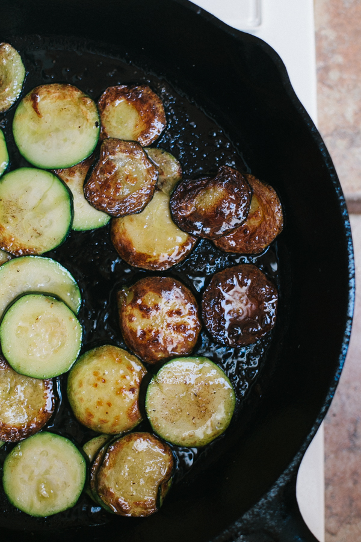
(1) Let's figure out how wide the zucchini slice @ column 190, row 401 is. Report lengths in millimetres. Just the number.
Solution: 45
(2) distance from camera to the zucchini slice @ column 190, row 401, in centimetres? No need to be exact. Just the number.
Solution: 28
